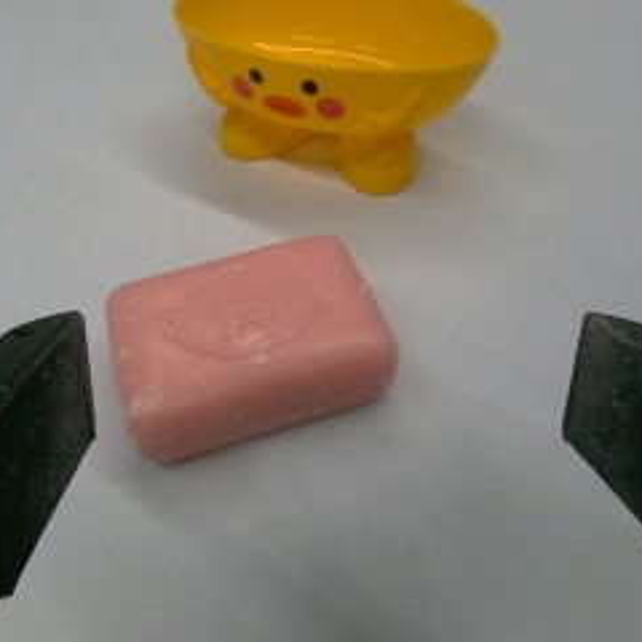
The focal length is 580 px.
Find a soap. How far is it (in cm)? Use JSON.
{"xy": [250, 346], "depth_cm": 15.6}
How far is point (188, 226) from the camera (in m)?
0.231
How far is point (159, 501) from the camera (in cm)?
16.0
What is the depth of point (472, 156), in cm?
24.7
